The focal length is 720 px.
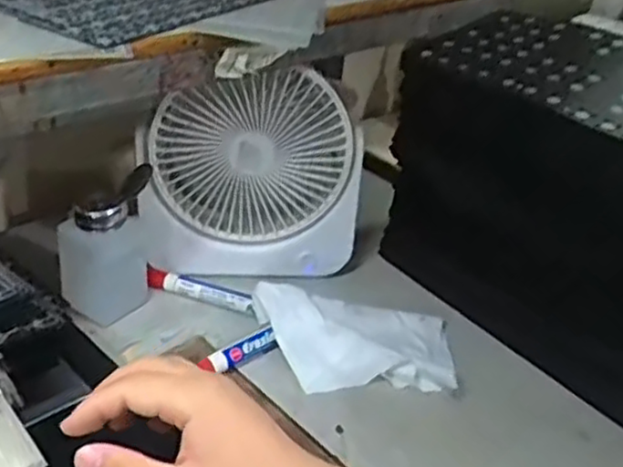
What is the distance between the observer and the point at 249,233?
2.113ft

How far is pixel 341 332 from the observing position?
593mm

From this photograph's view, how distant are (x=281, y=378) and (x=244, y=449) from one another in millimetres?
207

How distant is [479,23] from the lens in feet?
1.944

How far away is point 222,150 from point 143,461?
311 mm

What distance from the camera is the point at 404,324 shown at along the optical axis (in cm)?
62.2

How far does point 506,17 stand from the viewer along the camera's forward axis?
607 millimetres

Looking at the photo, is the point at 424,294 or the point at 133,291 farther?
the point at 424,294

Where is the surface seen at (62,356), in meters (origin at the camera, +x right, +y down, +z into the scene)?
(-0.191, 0.094, 0.547)

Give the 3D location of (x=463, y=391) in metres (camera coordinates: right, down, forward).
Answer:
(0.115, 0.120, 0.557)

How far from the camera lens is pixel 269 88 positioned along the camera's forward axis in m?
0.574

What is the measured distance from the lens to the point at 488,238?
0.626m

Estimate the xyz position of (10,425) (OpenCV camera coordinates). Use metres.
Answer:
(-0.182, 0.116, 0.429)

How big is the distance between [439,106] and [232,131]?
0.172 meters

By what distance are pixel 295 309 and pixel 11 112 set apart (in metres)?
0.292

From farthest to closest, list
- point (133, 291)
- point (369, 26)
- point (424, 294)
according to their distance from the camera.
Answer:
point (424, 294), point (133, 291), point (369, 26)

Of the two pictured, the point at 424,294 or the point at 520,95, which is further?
the point at 424,294

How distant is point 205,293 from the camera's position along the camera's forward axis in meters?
0.628

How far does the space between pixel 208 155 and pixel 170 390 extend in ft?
0.931

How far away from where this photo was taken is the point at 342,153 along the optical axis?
61.3cm

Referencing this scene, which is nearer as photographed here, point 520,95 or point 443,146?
point 520,95

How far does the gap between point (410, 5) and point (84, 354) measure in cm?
36.8

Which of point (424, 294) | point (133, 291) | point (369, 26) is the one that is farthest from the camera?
point (424, 294)
